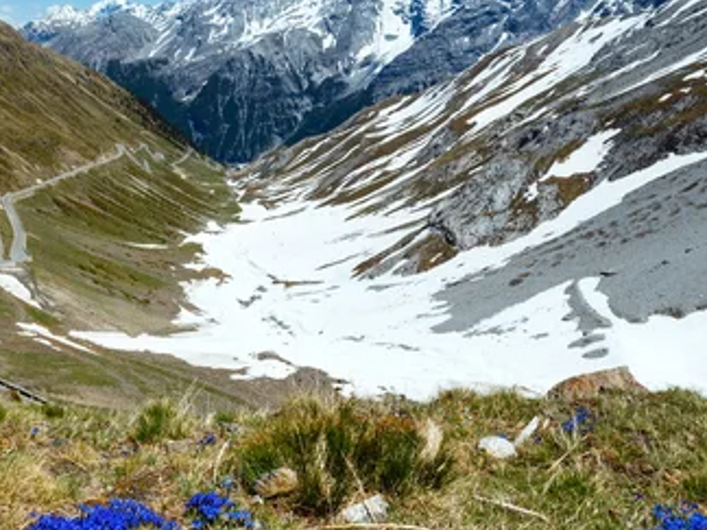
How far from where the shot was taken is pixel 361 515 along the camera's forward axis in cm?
597

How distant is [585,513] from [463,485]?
1159 millimetres

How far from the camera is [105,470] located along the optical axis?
657cm

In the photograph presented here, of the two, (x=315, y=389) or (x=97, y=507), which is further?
(x=315, y=389)

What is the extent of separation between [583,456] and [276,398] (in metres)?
47.7

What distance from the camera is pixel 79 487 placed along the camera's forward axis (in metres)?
6.00

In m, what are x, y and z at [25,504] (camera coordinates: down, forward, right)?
(2.06, 5.28, -2.83)

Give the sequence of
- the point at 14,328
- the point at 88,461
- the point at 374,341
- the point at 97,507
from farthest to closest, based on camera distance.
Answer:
the point at 374,341 → the point at 14,328 → the point at 88,461 → the point at 97,507

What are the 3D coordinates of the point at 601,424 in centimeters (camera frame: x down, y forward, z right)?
(222, 953, 339)

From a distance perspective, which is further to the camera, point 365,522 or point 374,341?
point 374,341

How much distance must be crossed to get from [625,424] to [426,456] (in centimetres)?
412

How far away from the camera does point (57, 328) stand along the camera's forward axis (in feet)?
204

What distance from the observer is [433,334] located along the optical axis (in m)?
70.3

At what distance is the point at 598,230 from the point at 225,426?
267ft

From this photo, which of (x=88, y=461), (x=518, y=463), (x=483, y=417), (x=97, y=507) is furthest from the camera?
(x=483, y=417)

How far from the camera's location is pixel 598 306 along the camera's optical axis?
2449 inches

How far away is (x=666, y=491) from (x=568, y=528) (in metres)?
1.95

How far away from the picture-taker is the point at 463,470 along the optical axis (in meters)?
7.34

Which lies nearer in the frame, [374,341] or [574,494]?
[574,494]

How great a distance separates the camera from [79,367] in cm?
4866

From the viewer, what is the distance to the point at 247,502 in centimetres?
598

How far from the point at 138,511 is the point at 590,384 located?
10.0m

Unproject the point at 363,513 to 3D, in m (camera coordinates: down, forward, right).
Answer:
(2.27, 5.99, 0.06)
